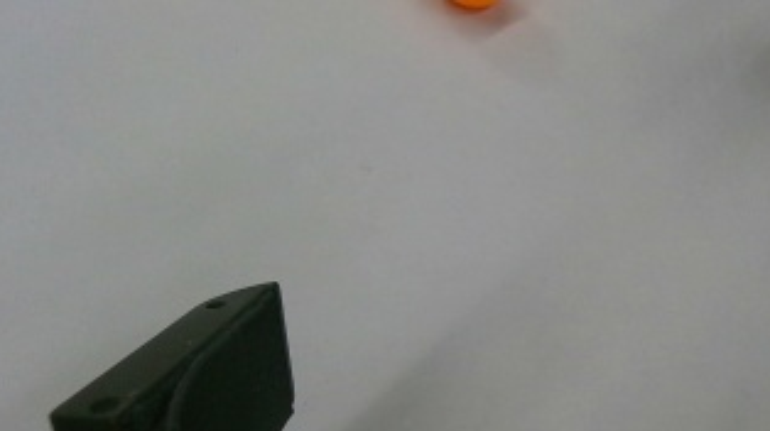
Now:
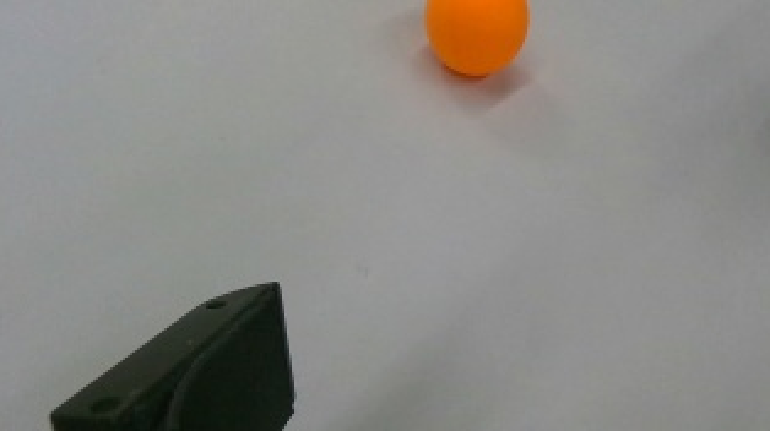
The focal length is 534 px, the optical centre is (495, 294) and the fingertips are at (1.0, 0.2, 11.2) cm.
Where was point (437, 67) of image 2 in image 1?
[441, 1]
